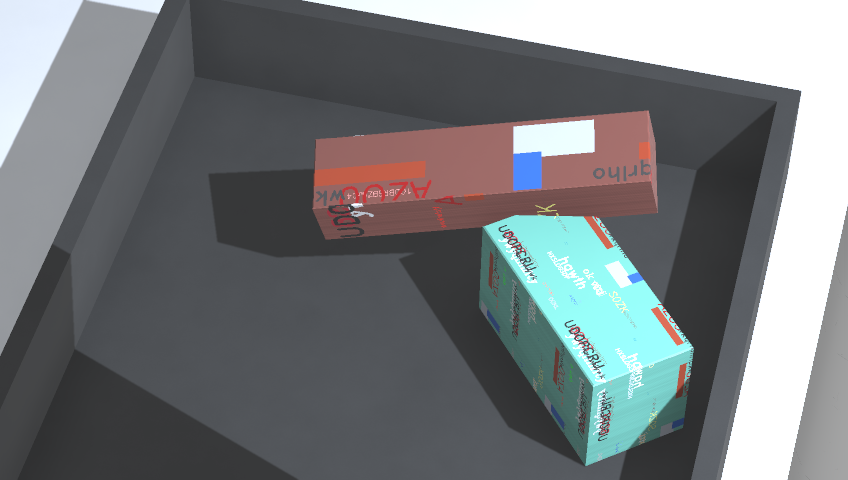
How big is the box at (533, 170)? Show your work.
Real size ≈ 20.0 cm
Opposite edges: (313, 188), (655, 161)
Size in the image = √((655 − 313)² + (188 − 161)²) = 343 px
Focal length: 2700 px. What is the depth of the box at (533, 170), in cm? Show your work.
Distance = focal length × real size / size in the image = 2700 × 20.0 / 343 = 157.4 cm
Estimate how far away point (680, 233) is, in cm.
166.4
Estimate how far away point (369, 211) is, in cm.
157.1
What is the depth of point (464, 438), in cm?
155.3
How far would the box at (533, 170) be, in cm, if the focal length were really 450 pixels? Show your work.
Distance = focal length × real size / size in the image = 450 × 20.0 / 343 = 26.2 cm
